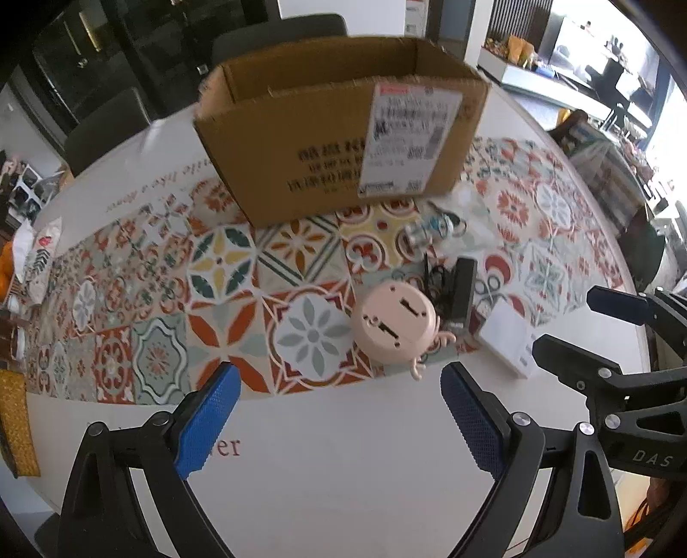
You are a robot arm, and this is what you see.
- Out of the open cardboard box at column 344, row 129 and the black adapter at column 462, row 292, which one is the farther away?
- The black adapter
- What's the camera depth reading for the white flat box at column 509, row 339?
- 20.2 cm
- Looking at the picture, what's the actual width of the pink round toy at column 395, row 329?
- 6.8 cm
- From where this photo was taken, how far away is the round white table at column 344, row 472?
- 19.0 cm
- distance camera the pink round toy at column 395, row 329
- 19.5 cm
